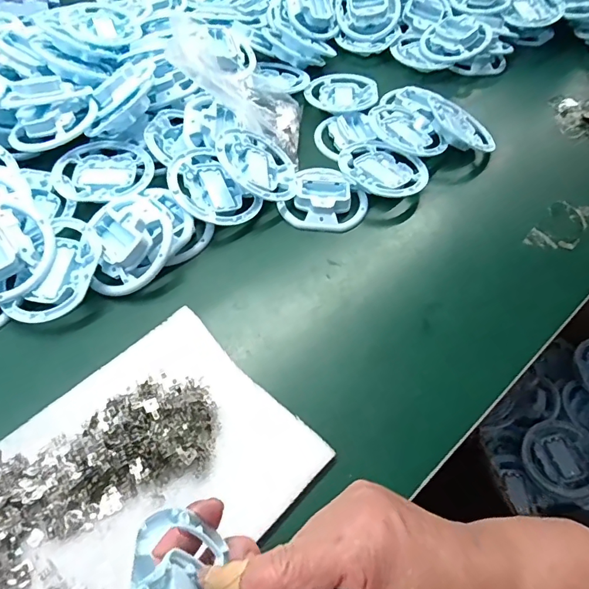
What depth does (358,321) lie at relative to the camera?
42.3 centimetres

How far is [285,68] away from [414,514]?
623 mm

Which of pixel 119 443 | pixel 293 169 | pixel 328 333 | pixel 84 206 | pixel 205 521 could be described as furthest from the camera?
pixel 293 169

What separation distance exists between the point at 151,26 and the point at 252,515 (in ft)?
2.11

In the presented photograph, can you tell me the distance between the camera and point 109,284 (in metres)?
0.42

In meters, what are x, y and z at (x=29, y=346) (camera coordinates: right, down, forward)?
(-0.244, 0.047, 0.397)

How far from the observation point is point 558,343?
2.768ft

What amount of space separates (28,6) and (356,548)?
3.293ft

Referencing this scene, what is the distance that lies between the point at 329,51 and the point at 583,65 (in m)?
0.44

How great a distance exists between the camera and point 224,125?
51.7 cm

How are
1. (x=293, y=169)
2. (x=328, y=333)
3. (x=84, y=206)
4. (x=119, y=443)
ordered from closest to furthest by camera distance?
(x=119, y=443), (x=328, y=333), (x=84, y=206), (x=293, y=169)

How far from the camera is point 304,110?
604mm

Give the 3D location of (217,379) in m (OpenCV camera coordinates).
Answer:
(-0.065, 0.071, 0.368)

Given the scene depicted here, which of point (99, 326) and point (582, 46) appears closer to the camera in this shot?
point (99, 326)

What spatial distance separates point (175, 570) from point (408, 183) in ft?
1.49

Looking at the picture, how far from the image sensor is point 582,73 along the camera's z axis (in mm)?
712

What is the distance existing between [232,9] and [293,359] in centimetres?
59.8

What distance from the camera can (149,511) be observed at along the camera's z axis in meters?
0.31

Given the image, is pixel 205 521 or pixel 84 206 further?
pixel 84 206

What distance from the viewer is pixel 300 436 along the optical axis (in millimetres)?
346

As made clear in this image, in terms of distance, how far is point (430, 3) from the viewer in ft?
2.37

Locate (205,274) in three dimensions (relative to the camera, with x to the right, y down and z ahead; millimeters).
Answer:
(-94, -21, 454)

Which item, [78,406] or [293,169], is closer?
[78,406]
